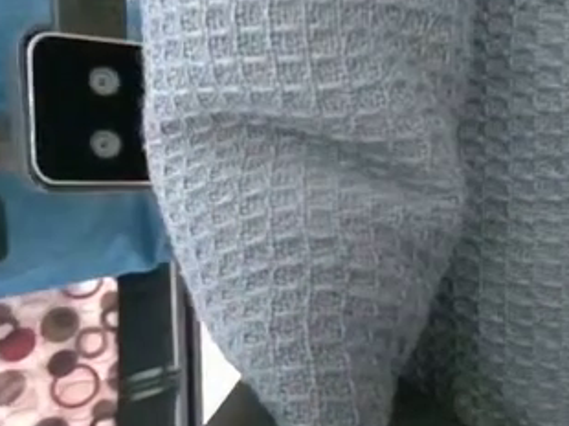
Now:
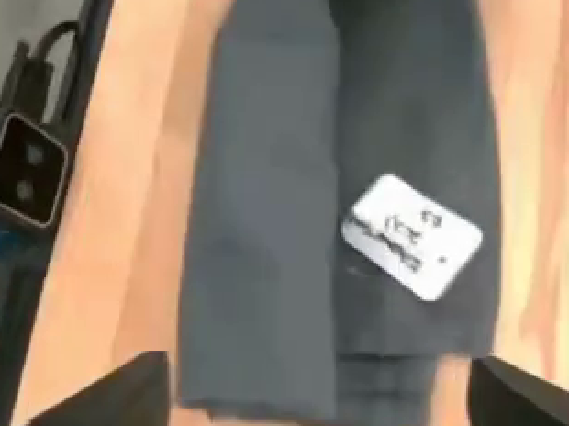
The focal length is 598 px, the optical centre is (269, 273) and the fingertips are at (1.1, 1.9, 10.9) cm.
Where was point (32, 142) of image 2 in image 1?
[100, 60]
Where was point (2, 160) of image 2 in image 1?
[48, 109]
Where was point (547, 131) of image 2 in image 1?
out of view
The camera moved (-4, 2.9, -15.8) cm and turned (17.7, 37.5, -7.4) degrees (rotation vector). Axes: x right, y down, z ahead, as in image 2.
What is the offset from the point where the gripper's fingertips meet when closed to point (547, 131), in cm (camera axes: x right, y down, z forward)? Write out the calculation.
Match in image 1: out of view, so can't triangulate
Estimated depth ≈ 24.7 cm
Right of the camera = (x - centre x) × depth / focal length = (547 - 269) × 24.7 / 598 = 11.5 cm
Down from the camera = (y - centre y) × depth / focal length = (131 - 273) × 24.7 / 598 = -5.9 cm
Offset = (right, down, depth) - fingertips = (11.5, -5.9, 24.7) - (1.1, 1.9, 10.9) = (10.4, -7.8, 13.8) cm
Would the fingertips close on that exact spot? no
